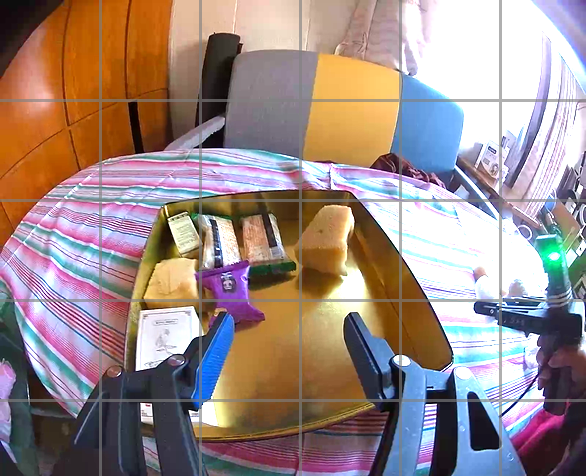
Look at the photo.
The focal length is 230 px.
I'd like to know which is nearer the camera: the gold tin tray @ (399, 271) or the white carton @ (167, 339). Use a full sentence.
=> Between the gold tin tray @ (399, 271) and the white carton @ (167, 339), the lens is nearest to the white carton.
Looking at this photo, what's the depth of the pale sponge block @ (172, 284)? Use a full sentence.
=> From the lens, the pale sponge block @ (172, 284) is about 20.3 centimeters away.
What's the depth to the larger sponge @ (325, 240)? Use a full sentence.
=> The depth at the larger sponge @ (325, 240) is 23.1 centimeters.
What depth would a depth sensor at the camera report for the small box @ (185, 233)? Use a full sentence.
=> The distance from the camera to the small box @ (185, 233) is 25.8 centimeters.
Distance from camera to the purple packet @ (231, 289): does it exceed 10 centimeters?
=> yes
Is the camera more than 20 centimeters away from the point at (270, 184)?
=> yes
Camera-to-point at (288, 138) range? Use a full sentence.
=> The point at (288, 138) has a depth from the camera of 88.8 centimeters.
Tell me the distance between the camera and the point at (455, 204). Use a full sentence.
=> Seen from the camera, the point at (455, 204) lies at a depth of 47.3 centimeters.
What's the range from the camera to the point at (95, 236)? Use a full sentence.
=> In this image, the depth of the point at (95, 236) is roughly 28.6 centimeters.
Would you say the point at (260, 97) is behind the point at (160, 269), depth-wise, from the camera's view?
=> yes
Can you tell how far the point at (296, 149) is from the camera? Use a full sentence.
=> Along the camera's viewing axis, the point at (296, 149) is 91.1 centimeters out.
